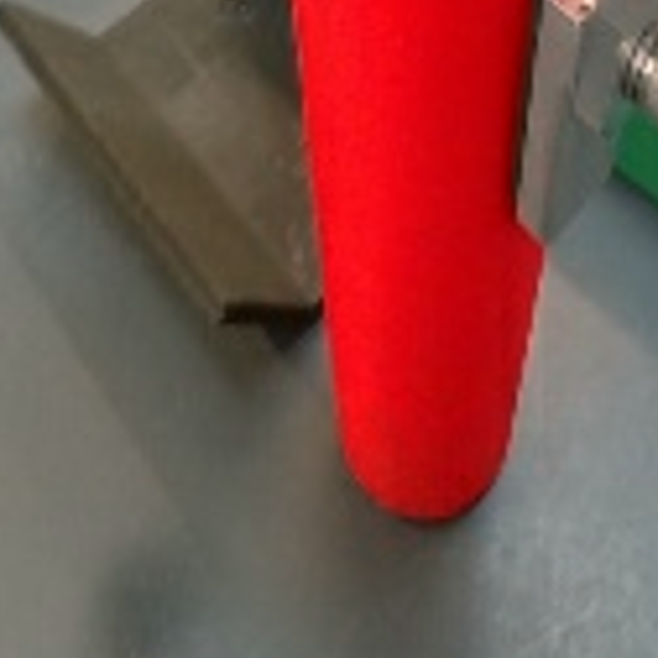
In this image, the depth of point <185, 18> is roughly 30 cm.
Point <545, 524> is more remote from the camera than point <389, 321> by 5 cm.
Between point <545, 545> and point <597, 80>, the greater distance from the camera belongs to point <545, 545>.
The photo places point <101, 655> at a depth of 22 cm.
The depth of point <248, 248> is 25 cm.
